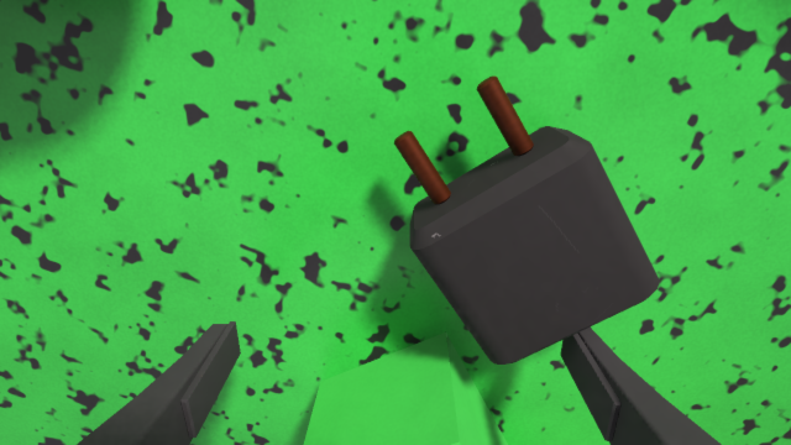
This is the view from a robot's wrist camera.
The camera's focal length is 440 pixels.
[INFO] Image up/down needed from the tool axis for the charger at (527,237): up
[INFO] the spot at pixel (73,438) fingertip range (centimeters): 12
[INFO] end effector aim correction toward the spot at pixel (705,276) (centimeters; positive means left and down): (-8, -1)
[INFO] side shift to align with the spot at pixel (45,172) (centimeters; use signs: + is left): 9
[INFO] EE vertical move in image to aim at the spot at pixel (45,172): up
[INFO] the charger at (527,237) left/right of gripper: right
